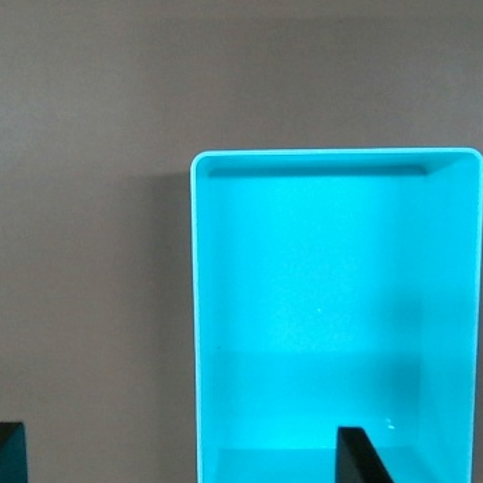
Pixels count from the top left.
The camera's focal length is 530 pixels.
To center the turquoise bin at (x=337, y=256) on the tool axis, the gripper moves 13.3 centimeters to the right and 0.3 centimeters up.
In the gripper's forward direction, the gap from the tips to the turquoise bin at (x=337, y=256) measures 37.8 centimeters.
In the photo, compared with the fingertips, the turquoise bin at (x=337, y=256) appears higher.
